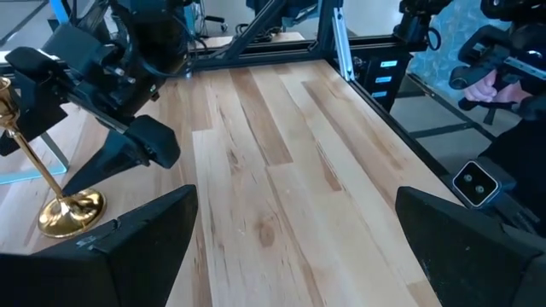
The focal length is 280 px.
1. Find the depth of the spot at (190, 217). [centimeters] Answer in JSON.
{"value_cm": 9.9}
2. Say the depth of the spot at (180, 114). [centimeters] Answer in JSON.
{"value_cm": 46.8}
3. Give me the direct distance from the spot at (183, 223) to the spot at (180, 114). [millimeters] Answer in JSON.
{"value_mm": 408}
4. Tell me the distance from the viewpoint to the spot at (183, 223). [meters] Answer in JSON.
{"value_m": 0.093}
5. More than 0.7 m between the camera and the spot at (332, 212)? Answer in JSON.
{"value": false}
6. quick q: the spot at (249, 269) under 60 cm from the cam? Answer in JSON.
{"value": true}
